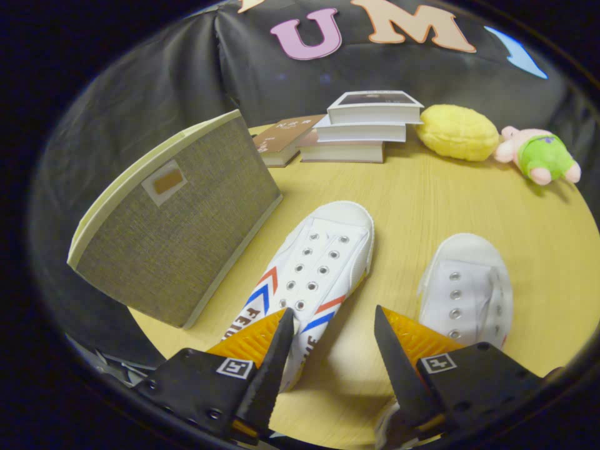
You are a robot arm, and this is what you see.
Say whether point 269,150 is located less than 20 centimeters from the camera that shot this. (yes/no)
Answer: No.
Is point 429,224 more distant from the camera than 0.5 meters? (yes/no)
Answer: No.
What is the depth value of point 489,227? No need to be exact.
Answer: About 18 centimeters.
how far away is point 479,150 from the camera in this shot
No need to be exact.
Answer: Approximately 23 centimeters.
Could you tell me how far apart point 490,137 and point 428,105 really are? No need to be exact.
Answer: Somewhere around 44 centimeters.
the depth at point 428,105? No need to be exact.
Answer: It's about 50 centimeters away.
